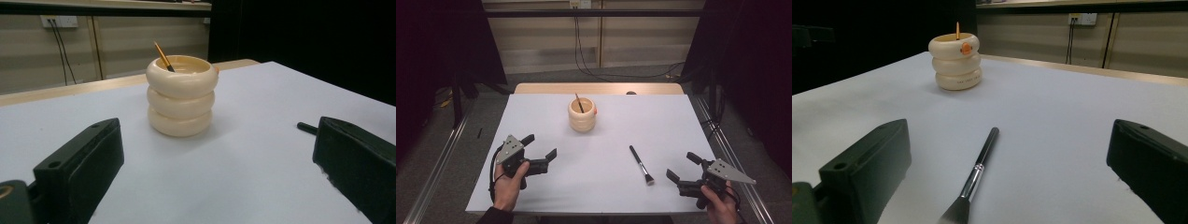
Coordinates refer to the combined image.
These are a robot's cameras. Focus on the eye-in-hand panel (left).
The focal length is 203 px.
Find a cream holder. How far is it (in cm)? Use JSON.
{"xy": [181, 96], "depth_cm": 26.3}
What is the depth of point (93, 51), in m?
1.334
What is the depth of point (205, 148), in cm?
28.9
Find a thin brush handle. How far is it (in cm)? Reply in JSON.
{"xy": [163, 56], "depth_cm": 29.6}
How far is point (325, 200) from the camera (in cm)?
23.2
